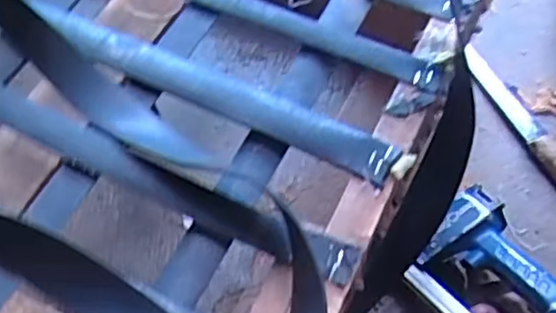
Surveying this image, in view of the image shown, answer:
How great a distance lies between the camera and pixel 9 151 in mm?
477

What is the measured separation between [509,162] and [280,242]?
1.548 ft

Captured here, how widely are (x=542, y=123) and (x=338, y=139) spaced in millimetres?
460

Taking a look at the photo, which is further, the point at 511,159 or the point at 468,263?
the point at 511,159

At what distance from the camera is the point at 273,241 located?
35.4cm

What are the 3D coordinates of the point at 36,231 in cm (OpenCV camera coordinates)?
(-11.1, 3.4, 28.7)

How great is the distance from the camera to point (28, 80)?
40.8 centimetres

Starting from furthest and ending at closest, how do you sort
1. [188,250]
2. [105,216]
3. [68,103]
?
[105,216] > [68,103] > [188,250]

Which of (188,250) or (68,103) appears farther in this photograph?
(68,103)

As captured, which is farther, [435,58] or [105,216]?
[105,216]

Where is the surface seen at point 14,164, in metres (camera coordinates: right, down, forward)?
(-0.202, 0.005, 0.480)

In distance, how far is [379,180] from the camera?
377 mm

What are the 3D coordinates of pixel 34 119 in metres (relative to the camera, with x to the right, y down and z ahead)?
(-0.148, -0.023, 0.382)

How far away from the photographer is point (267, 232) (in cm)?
35.7

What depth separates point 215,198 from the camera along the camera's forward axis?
14.46 inches

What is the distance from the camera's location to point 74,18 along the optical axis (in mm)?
432

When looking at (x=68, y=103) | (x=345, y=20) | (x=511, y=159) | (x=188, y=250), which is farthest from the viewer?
(x=511, y=159)

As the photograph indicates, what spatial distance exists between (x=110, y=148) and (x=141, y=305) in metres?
0.113

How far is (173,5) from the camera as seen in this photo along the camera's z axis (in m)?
0.573

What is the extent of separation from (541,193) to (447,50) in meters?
0.377

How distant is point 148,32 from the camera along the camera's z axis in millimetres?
586

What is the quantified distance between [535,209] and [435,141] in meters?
0.346

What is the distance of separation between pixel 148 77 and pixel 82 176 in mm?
80
